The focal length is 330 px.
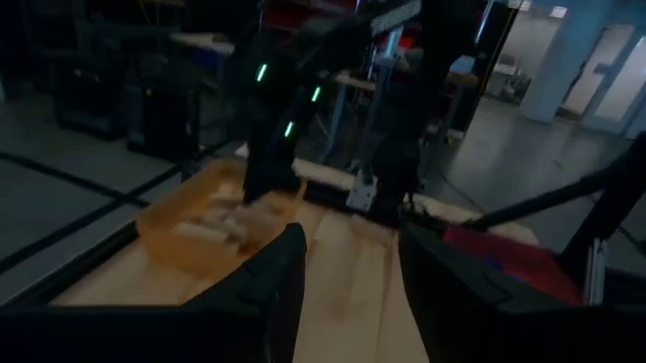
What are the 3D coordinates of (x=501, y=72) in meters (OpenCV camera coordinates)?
(2.688, -1.715, 4.954)

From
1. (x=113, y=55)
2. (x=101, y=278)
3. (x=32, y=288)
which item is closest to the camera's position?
(x=32, y=288)

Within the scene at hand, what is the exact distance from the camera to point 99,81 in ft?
7.587

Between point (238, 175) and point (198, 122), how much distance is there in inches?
77.31

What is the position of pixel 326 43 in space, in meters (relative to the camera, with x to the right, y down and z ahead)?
(0.001, -0.169, 0.391)

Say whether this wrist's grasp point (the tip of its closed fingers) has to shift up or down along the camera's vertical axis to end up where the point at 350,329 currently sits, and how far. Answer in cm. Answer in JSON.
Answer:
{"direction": "down", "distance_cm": 17.5}

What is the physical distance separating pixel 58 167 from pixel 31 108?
3.621 feet

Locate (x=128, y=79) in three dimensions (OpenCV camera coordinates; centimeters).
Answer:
(-137.4, -73.5, 226.4)

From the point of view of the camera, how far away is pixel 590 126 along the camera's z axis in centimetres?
505.1

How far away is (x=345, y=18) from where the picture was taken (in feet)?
1.384

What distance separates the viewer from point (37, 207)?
5.580 feet

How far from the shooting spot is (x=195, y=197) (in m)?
0.580

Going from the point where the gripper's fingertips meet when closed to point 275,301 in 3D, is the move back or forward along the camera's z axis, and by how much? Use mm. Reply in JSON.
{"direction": "back", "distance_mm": 45}

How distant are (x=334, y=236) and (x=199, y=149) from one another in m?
2.253

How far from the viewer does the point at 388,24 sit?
1.455 ft

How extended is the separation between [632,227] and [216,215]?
3.693m

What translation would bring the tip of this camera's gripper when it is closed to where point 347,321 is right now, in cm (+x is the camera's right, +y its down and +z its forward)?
(2.1, 16.9, 33.7)

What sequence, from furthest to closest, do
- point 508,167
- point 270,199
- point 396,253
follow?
point 508,167 → point 270,199 → point 396,253

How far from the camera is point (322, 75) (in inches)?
16.23

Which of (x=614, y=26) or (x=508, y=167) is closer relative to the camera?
(x=508, y=167)

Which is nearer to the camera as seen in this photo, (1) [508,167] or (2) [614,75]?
(1) [508,167]

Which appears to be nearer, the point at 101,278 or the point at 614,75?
the point at 101,278

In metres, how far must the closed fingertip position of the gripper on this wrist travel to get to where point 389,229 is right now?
0.571

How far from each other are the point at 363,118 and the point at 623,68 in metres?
3.905

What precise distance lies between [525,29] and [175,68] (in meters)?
4.753

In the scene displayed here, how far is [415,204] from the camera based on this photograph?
74.2cm

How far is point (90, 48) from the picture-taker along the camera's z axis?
111.69 inches
